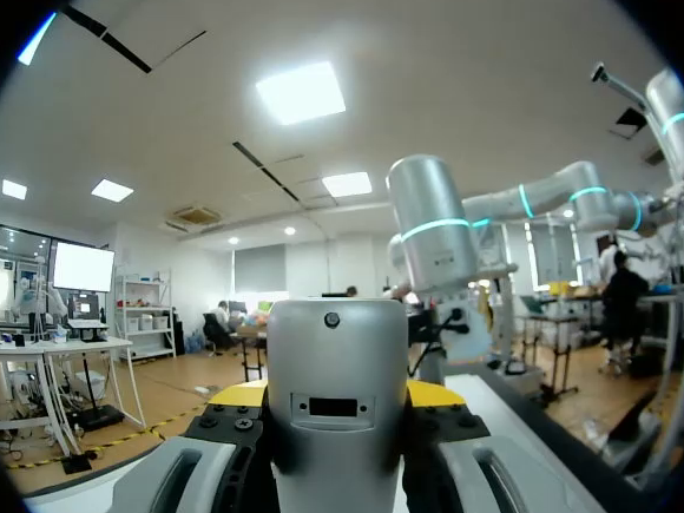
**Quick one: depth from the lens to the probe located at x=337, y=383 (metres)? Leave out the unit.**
0.07

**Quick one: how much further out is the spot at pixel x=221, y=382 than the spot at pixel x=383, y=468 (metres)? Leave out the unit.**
2.59

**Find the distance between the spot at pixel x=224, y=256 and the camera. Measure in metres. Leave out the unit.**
5.78

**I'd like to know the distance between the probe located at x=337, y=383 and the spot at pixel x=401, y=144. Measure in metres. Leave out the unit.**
2.87

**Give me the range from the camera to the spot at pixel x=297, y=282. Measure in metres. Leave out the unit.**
5.21

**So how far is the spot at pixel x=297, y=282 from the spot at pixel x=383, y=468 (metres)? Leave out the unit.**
5.25

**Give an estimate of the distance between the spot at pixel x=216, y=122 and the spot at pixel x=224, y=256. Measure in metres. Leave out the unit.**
4.47

